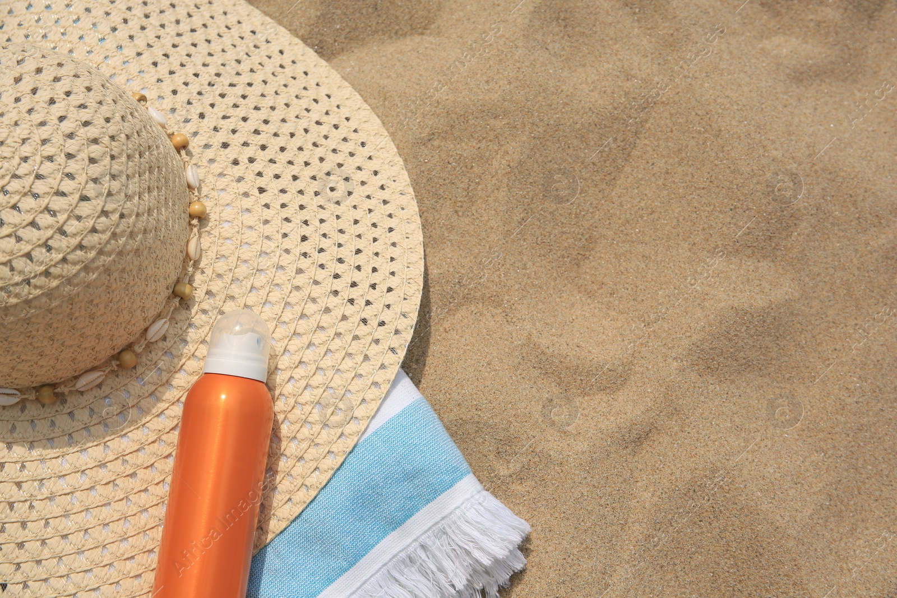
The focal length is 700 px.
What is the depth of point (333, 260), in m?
0.530
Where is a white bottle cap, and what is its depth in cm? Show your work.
Location: (240, 346)
Opposite edges: (233, 375), (246, 309)
Apparent span = sqrt((246 - 233)^2 + (375 - 309)^2) = 67 px
Actual span ≈ 4.5 cm
Distance = focal length * actual span / apparent span = 700 * 4.5 / 67 = 47.0 cm
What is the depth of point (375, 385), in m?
0.517
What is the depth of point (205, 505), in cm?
45.1
